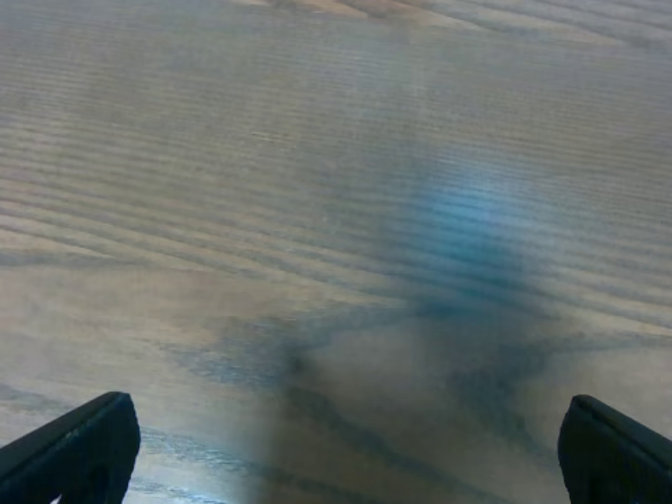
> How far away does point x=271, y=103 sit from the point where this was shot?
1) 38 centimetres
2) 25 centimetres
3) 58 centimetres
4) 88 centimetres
2
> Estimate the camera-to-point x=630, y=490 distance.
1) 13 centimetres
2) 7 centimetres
2
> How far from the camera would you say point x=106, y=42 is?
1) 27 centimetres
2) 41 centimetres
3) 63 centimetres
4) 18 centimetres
1
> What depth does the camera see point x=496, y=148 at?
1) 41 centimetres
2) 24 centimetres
2
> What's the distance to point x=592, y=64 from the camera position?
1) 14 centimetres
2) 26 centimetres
2
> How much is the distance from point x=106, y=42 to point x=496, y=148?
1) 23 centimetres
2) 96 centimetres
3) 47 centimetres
1
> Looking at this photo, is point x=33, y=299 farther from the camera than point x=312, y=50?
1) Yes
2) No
2
